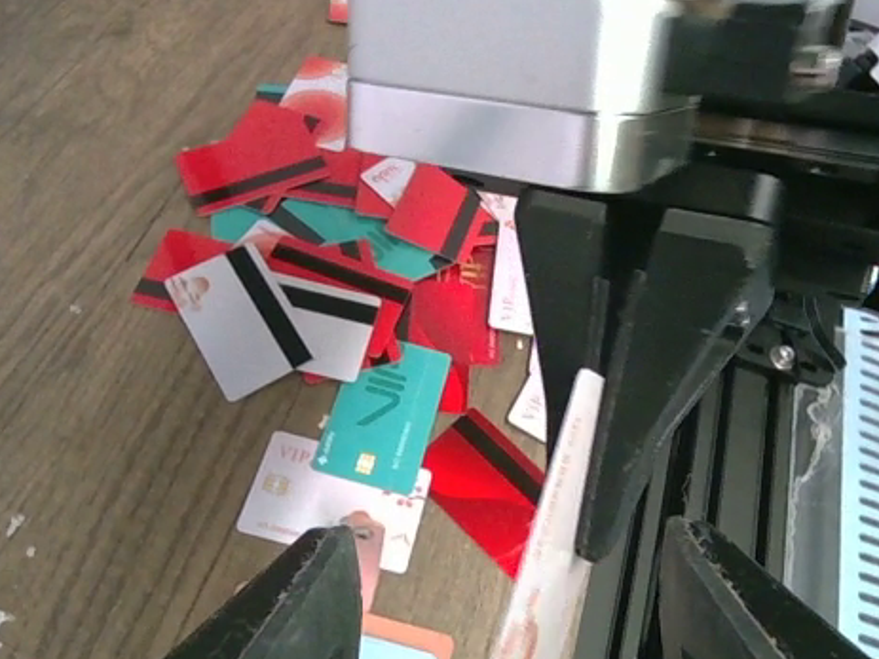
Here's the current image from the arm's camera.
What advance is still needed to bring the fingertips level with the white card at pixel (295,500)? -> 22.3 centimeters
Work out how far left or right the white card at pixel (295,500) is from the claw. -> left 10.7 centimeters
